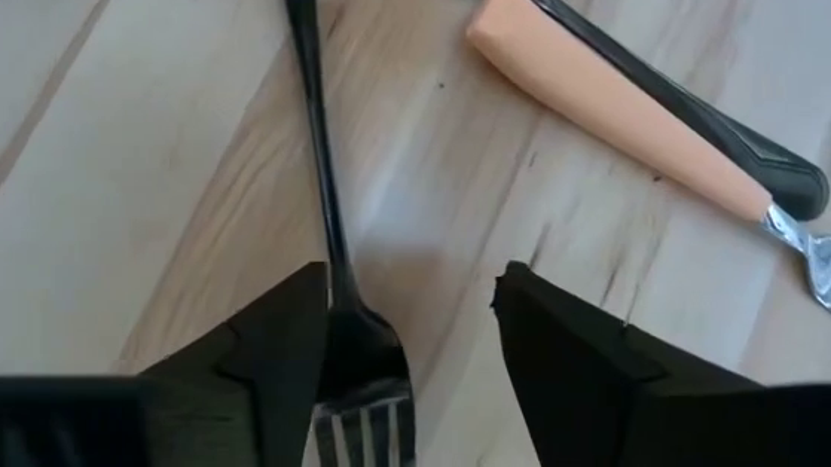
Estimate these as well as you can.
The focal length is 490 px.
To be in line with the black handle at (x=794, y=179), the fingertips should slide 5.1 inches to the right.
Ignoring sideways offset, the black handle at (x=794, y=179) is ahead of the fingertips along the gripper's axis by 2.2 inches.
